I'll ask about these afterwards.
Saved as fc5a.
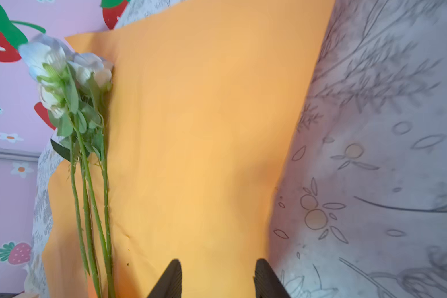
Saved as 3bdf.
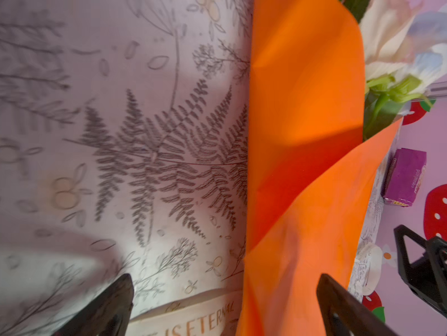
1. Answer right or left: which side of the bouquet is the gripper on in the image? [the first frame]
right
